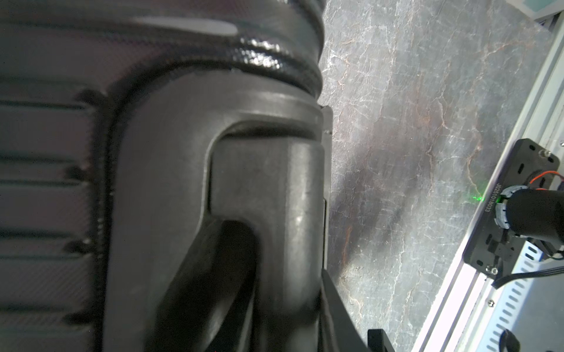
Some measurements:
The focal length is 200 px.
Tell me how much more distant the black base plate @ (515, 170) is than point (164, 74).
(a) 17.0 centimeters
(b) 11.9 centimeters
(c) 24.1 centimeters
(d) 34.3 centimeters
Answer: c
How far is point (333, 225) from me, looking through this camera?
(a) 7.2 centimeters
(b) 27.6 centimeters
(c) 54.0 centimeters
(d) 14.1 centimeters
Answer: b
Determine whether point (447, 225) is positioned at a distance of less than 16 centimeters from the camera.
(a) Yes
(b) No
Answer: b
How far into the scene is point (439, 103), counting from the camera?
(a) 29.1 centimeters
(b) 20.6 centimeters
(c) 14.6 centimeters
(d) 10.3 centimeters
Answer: a
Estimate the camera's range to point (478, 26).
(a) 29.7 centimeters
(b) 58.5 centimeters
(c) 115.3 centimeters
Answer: a
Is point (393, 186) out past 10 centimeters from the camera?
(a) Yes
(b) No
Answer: a
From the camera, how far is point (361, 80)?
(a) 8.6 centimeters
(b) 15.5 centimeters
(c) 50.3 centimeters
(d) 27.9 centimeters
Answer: d
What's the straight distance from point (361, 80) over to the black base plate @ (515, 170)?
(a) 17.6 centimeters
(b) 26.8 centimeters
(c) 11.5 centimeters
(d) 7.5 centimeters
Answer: b
